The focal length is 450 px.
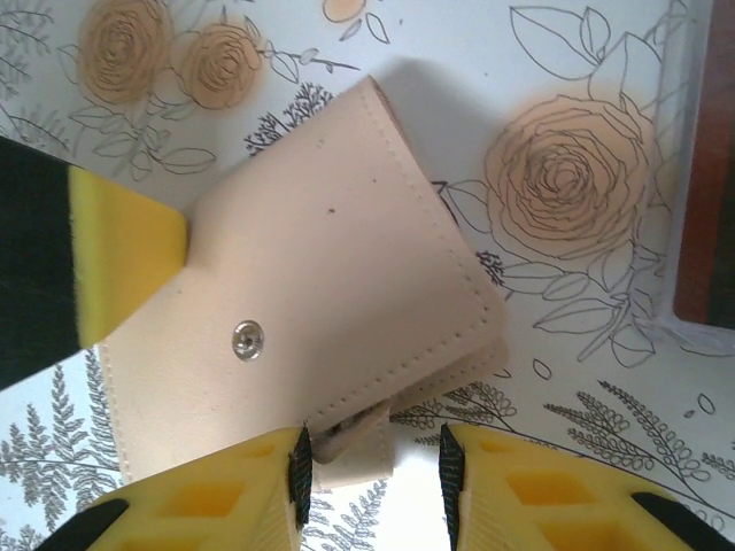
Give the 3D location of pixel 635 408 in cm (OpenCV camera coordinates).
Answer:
(6.1, 3.1, 10.3)

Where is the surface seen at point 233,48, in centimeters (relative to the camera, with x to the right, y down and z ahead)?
(-4.2, -6.9, 13.5)

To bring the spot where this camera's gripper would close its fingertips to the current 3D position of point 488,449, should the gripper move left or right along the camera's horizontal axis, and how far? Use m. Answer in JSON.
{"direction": "right", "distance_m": 0.019}

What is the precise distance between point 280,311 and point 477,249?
0.051 metres

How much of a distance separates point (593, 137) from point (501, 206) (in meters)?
0.026

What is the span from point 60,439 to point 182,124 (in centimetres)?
12.0

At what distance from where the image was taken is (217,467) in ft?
0.237

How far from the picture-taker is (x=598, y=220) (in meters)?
0.105

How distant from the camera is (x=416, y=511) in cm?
11.9

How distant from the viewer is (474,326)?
76mm

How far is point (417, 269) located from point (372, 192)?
1.9 cm

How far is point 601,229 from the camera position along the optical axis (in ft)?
0.343

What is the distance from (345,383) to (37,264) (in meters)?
0.059

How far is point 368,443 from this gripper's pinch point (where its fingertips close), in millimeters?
14

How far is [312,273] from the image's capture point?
0.093 metres

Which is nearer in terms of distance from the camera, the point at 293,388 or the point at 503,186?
the point at 293,388

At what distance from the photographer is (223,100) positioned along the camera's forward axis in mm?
137

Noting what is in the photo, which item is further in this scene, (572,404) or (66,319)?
(572,404)

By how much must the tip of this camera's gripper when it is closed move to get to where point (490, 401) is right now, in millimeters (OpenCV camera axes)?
(29, -4, 19)

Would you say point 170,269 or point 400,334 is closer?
point 400,334

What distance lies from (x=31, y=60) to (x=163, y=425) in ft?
0.483

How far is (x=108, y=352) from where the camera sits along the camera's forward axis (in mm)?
123

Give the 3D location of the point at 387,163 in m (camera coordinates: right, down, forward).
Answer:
(0.003, -0.022, 0.089)

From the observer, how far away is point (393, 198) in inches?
3.41

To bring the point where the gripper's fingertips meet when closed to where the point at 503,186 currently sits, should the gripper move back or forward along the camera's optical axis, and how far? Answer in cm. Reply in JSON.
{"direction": "forward", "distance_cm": 1.8}
